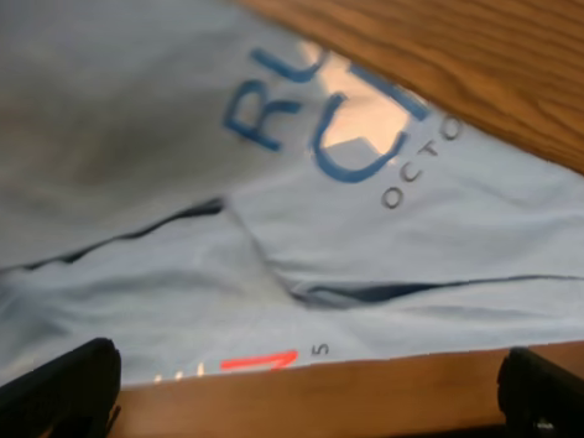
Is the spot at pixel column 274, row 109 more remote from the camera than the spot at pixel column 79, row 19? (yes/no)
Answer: yes
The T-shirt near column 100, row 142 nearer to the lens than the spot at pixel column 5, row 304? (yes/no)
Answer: yes
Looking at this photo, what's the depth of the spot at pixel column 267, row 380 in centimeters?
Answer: 32.2 cm
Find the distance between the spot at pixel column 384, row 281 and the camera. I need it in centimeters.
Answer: 29.2 cm
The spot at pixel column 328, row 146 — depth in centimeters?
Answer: 21.7 cm
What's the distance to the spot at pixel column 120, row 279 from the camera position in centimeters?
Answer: 23.1 cm
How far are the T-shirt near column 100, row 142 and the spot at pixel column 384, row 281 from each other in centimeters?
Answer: 20.3 cm
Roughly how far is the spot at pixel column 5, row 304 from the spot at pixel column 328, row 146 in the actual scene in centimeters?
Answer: 19.1 cm
